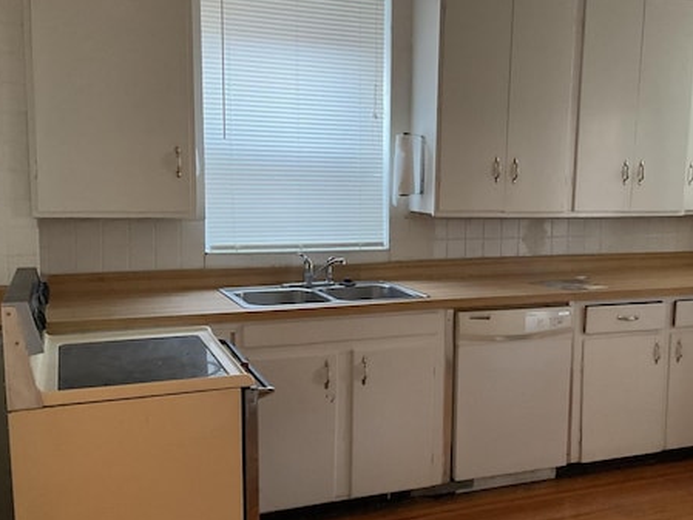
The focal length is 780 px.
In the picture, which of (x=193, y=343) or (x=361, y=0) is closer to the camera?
(x=193, y=343)

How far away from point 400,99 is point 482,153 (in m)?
0.47

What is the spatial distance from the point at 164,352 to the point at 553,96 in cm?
227

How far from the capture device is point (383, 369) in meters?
3.13

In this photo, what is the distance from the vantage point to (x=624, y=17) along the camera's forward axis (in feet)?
12.1

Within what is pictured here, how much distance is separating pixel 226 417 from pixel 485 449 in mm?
1666

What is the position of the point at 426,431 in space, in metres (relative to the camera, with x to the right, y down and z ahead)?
(0.34, 0.72, 3.23)

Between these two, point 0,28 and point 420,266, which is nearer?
point 0,28

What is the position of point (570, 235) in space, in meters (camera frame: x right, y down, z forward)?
(1.20, -0.13, 4.09)

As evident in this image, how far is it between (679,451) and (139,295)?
2.73 meters

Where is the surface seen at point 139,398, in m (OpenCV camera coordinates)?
(-0.51, 0.34, 1.94)

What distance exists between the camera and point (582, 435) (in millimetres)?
3504

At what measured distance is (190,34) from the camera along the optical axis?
121 inches

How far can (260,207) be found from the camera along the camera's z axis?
11.7 ft

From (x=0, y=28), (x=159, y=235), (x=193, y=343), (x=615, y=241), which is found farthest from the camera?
(x=615, y=241)

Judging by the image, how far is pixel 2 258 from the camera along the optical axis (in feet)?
9.49

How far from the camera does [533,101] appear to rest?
3602 mm

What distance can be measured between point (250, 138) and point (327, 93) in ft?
1.38

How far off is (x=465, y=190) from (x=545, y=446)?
122 centimetres

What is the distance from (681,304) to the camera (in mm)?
3604

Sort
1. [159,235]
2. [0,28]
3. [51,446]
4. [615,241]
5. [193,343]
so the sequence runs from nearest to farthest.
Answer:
[51,446] < [193,343] < [0,28] < [159,235] < [615,241]

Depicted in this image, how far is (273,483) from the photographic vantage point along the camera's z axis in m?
3.03

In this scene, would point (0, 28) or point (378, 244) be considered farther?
point (378, 244)
